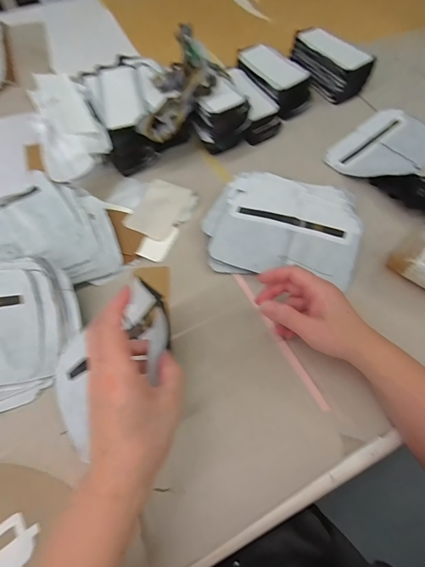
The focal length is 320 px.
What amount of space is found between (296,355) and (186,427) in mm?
152

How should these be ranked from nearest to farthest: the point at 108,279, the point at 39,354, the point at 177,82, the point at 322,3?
1. the point at 39,354
2. the point at 108,279
3. the point at 177,82
4. the point at 322,3

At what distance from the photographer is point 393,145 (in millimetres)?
543

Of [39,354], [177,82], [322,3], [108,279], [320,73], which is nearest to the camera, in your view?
[39,354]

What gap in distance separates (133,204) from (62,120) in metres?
0.15

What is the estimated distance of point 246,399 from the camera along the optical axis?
14.36 inches

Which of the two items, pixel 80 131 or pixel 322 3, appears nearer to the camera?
pixel 80 131

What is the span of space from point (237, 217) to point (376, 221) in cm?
20.6

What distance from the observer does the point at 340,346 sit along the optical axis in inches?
12.69

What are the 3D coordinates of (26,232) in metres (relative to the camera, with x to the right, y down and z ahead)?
(-0.249, -0.069, 0.424)

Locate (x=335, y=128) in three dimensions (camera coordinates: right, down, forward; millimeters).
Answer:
(245, -308, 629)

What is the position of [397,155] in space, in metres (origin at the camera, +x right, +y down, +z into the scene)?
(0.312, -0.216, 0.534)

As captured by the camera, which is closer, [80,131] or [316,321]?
[316,321]

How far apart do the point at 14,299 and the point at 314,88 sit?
64.9cm

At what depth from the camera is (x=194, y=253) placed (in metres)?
0.46

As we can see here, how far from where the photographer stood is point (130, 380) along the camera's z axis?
23.8 cm

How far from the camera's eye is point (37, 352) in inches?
14.44

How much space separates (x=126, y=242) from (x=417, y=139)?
1.676ft

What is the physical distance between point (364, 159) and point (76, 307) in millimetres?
510

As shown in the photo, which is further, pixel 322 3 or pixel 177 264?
pixel 322 3

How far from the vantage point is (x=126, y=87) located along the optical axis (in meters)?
0.53

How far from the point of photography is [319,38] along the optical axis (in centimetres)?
61.4

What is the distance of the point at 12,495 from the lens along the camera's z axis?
32.7cm
